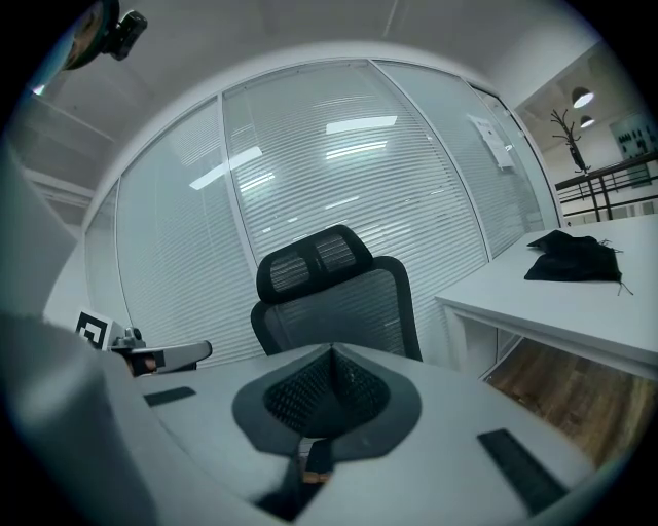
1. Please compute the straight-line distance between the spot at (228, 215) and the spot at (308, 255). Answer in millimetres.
about 432 millimetres
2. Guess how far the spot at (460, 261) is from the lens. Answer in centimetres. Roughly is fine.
about 62 centimetres
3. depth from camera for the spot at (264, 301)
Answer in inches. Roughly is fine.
about 18 inches
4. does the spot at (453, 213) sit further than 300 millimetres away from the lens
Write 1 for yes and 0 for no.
1
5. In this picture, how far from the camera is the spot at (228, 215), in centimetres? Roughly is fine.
about 59 centimetres
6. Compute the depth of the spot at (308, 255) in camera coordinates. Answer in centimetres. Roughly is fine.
about 49 centimetres
